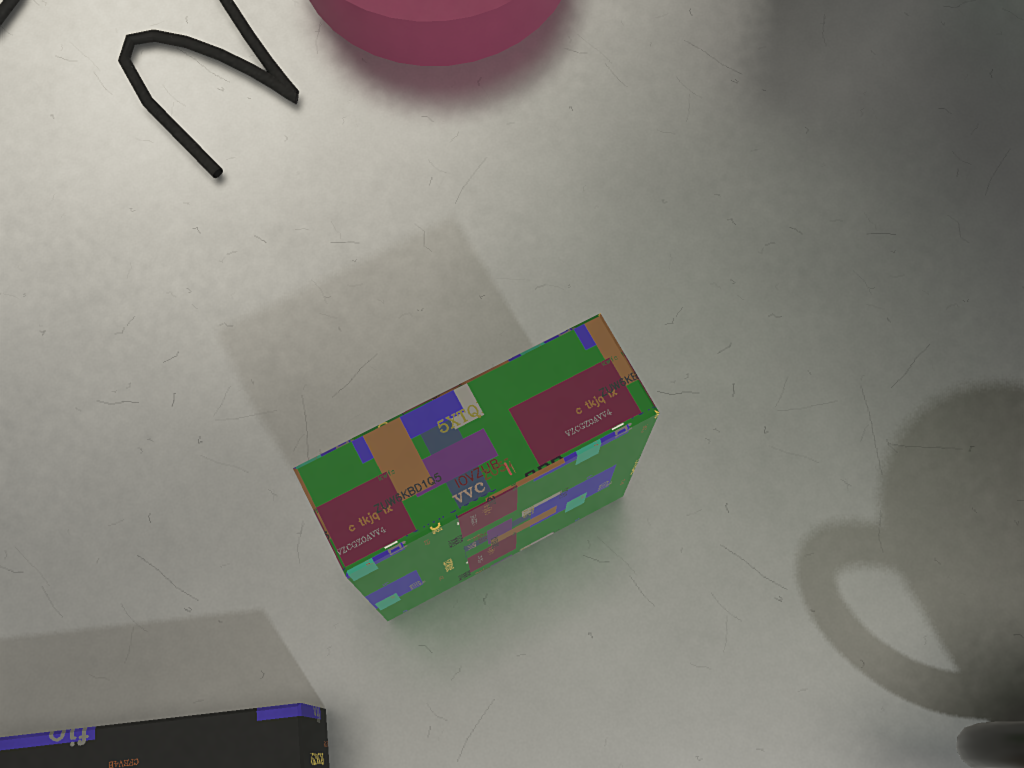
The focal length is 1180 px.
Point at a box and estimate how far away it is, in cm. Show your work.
Pixel: (482, 468)
Edges: (332, 549), (645, 390)
Span in the image = √((645 − 332)² + (549 − 390)²) = 351 px
Actual span ≈ 7.3 cm
Distance = focal length × actual span ÷ span in the image = 1180 × 7.3 ÷ 351 = 24.5 cm
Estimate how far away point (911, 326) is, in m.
0.35
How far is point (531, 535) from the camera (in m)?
0.31
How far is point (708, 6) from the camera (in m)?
0.38
